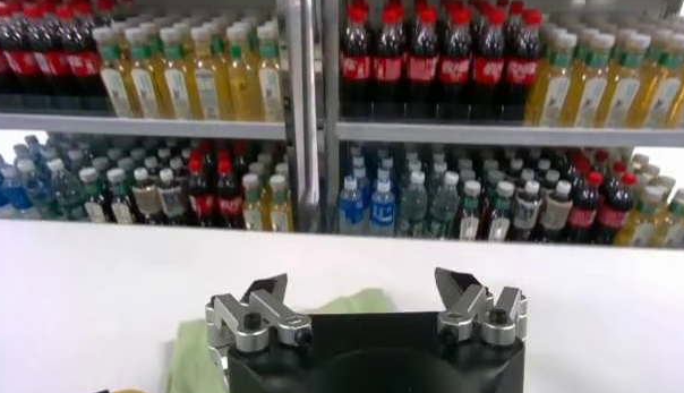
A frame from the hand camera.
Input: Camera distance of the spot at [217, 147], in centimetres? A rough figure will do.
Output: 105 cm
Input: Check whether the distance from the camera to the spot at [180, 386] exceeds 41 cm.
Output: No
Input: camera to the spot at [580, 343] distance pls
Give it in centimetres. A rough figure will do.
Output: 25 cm
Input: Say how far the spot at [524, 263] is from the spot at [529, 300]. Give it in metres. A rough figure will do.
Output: 0.05 m
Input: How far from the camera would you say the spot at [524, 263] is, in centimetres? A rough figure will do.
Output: 33 cm
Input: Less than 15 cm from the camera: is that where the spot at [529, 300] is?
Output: No
